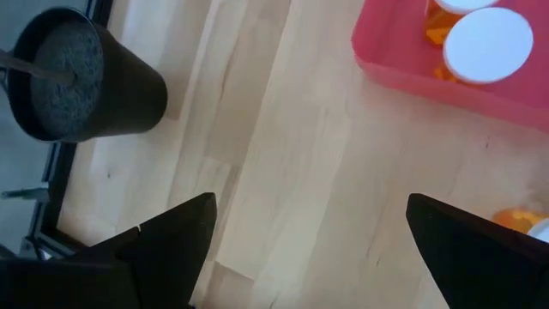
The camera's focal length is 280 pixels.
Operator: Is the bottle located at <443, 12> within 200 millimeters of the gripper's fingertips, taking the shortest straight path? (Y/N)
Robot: Y
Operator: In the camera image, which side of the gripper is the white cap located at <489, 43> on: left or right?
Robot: right
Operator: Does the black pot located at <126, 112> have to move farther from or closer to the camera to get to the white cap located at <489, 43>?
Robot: closer
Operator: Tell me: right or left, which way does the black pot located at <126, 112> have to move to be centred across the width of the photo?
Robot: right
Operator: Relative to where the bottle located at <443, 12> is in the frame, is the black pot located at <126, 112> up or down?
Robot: down
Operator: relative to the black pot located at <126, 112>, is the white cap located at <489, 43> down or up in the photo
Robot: up
